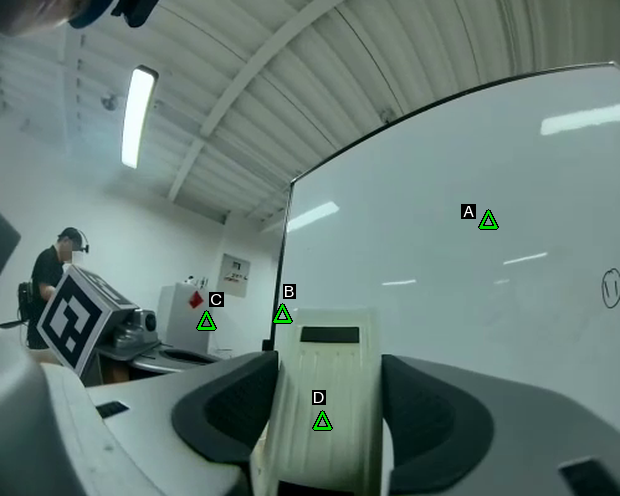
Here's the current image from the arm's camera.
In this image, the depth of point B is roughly 0.477 m.
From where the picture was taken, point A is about 0.218 m away.
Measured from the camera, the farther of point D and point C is point C.
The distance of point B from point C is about 1.850 m.
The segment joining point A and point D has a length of 0.339 m.
